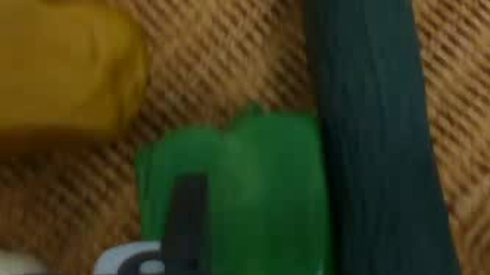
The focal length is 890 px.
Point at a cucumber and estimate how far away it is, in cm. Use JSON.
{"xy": [400, 274], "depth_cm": 26.3}
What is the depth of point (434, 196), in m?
0.279
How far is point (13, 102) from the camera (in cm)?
29.4
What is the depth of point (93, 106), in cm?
29.8
